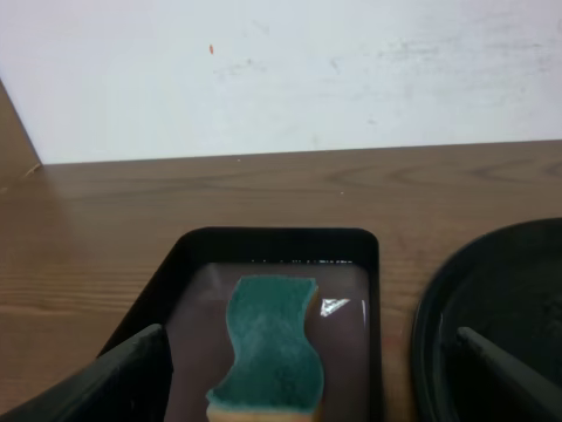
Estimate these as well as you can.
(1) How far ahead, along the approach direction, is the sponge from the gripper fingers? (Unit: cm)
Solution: 9.1 cm.
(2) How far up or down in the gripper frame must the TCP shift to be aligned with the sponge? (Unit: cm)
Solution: Down 13.0 cm.
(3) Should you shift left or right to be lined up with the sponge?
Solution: Left.
